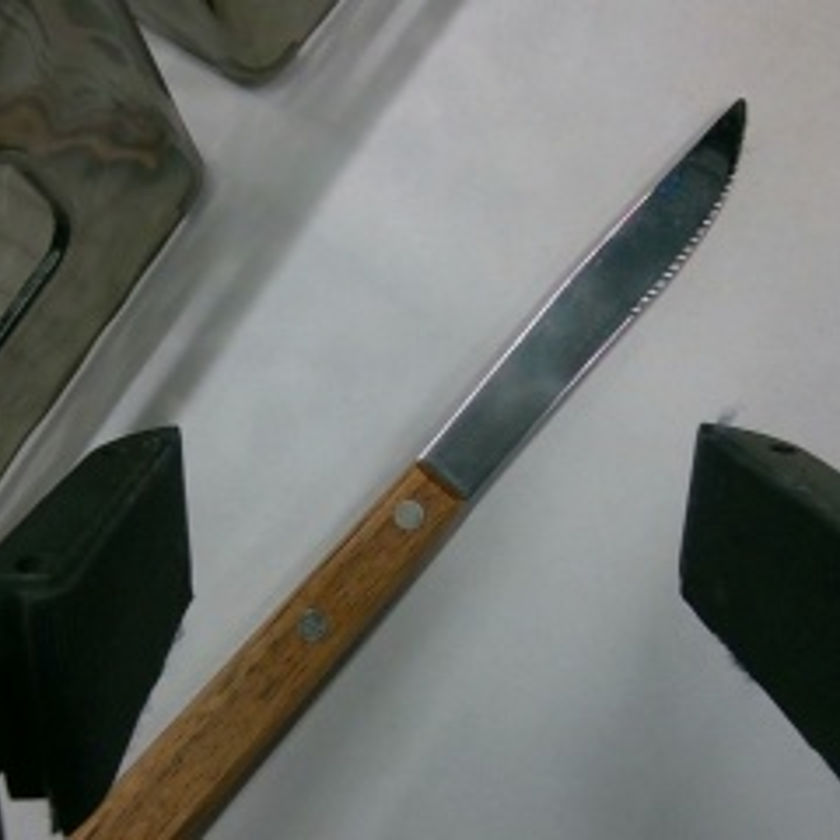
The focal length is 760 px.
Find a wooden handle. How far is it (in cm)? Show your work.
Pixel: (169, 796)
Edges: (245, 649), (306, 701)
Apparent size = √((306 − 245)² + (701 − 649)²) = 80 px
True size ≈ 1.5 cm
Depth = focal length × true size / apparent size = 760 × 1.5 / 80 = 14.2 cm
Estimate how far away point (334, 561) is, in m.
0.146
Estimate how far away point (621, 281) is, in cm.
16.0
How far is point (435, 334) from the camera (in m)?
0.163
